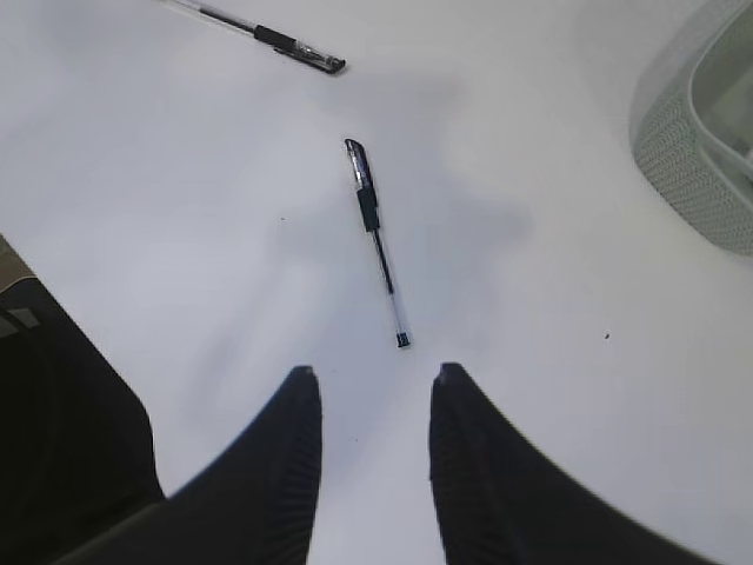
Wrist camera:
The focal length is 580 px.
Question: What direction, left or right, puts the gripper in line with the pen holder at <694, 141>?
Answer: right

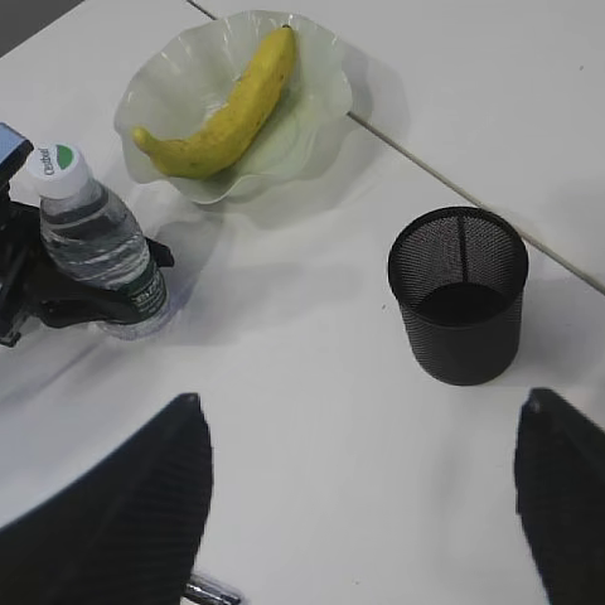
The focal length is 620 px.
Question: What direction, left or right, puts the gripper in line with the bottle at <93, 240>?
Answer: left

